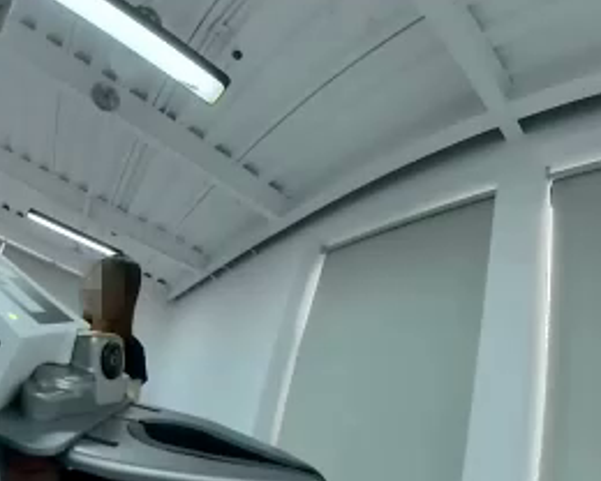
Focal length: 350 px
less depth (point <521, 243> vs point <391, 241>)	point <521, 243>
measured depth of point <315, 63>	6.2 ft
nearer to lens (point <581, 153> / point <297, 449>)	point <581, 153>
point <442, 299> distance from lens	5.1 ft
